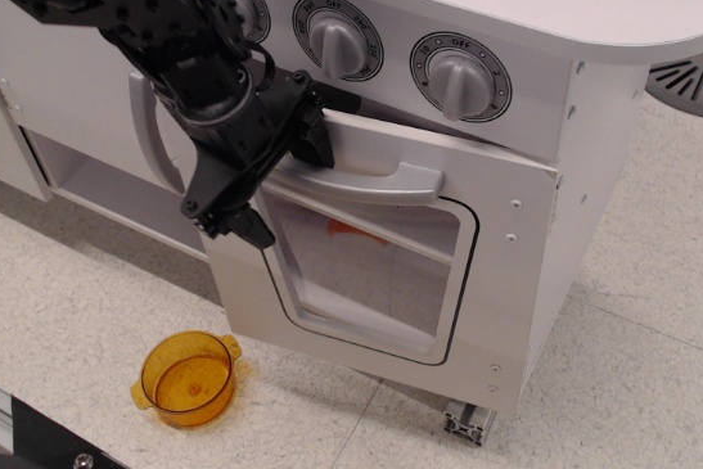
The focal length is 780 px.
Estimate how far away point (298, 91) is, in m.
0.44
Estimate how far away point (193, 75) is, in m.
0.37
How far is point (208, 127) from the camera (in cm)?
38.6
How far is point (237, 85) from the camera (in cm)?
38.7
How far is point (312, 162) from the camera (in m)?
0.48
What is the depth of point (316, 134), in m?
0.46
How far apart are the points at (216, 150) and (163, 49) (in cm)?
7.5
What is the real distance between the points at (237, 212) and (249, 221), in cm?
1.4
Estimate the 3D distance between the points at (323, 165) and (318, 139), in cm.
2.4
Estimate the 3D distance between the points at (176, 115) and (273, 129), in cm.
5.2
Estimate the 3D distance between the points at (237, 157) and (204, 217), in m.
0.04
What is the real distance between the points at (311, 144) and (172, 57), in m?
0.12
